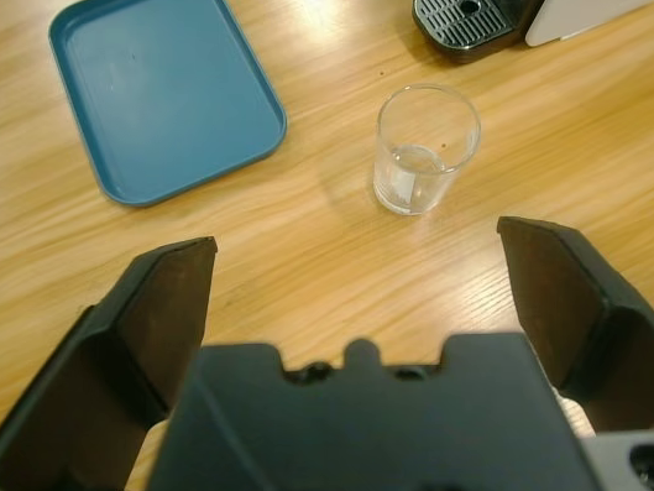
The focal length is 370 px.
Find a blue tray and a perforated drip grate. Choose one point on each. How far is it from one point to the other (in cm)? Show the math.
Blue tray: pixel (176, 104), depth: about 34.8 cm
Perforated drip grate: pixel (459, 15), depth: about 35.2 cm
Gap across the image: about 28.4 cm
Depth gap = 35.2 - 34.8 = 0.4 cm
Straight-line distance = sqrt(gap across the image^2 + depth gap^2) = sqrt(28.4^2 + 0.4^2) = 28.4 cm
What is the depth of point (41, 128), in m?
0.339
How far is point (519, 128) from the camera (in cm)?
35.2
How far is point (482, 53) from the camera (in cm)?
35.9
